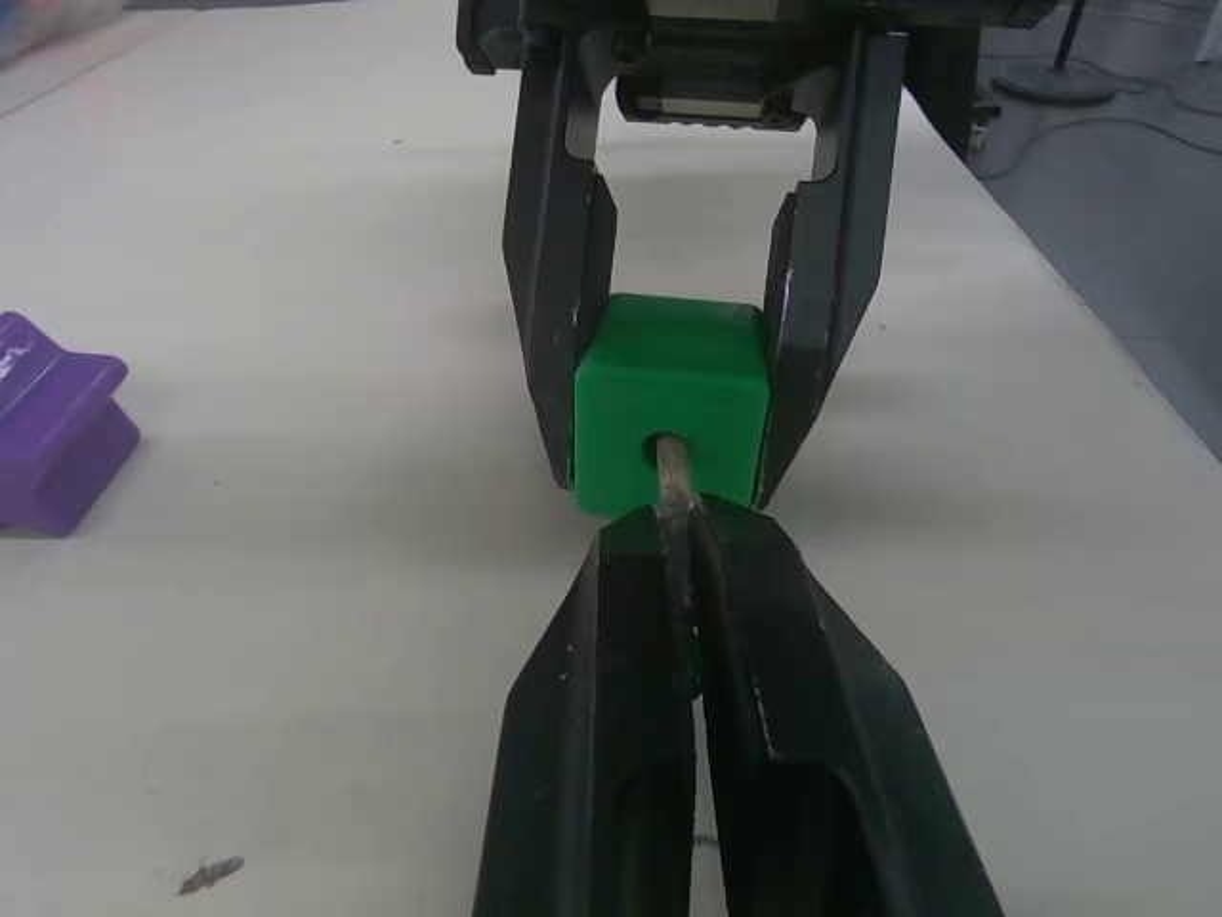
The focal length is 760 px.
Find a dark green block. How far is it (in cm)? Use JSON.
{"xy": [676, 367], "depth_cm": 11.0}
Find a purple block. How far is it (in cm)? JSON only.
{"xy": [65, 434], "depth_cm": 13.1}
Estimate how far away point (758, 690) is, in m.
0.063
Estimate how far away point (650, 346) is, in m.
0.114
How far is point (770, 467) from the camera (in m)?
0.116
